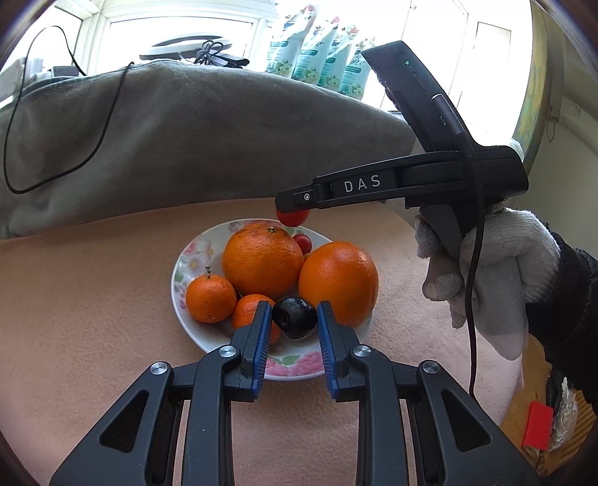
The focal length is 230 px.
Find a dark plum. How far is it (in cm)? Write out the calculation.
Position in the image: (294, 317)
Opposite edges: (278, 300), (311, 333)
Size in pixels = √((311 - 278)² + (333 - 300)²) = 47 px
Physical size ≈ 2.6 cm
Distance from the camera = focal length · physical size / size in pixels = 230 · 2.6 / 47 = 12.7 cm
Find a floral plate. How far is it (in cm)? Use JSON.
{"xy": [194, 258], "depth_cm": 19.5}
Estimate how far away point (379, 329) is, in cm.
20.9
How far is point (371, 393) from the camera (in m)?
0.058
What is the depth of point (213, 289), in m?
0.145
